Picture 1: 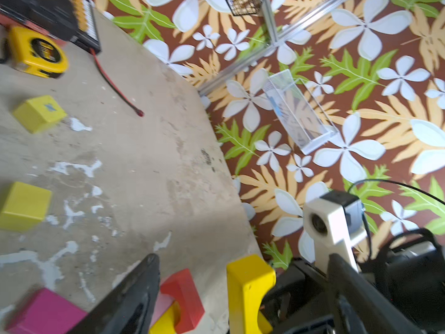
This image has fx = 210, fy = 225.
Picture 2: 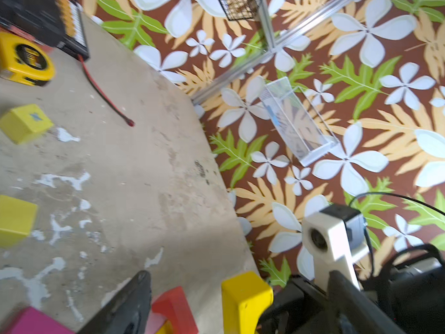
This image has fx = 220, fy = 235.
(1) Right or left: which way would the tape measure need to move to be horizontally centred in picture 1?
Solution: right
